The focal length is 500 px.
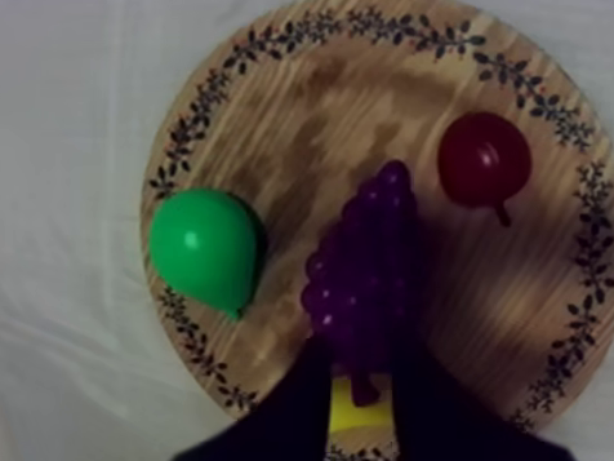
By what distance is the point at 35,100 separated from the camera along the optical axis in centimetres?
39.5

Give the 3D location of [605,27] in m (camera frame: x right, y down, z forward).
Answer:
(0.170, -0.119, 0.234)

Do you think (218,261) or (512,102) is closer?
(512,102)

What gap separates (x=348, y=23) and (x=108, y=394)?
375mm

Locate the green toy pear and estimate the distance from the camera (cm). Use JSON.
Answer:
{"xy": [204, 248], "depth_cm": 28.2}

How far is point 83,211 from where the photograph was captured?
39.2 cm

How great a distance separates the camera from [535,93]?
0.248m

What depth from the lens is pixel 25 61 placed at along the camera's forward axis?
0.394 metres

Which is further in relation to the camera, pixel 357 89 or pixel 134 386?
pixel 134 386

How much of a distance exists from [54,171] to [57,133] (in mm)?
33

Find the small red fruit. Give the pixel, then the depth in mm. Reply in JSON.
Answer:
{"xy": [484, 159], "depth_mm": 230}

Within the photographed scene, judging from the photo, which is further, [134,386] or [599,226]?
[134,386]

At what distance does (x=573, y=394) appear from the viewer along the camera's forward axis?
264 millimetres

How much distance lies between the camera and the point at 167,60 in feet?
1.110

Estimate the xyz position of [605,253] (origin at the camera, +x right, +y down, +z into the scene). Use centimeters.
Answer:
(16.8, 1.3, 24.6)

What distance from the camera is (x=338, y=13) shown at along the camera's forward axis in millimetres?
279

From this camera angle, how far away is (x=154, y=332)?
38.6cm

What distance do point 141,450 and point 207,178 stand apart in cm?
27.3

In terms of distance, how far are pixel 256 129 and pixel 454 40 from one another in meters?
0.137
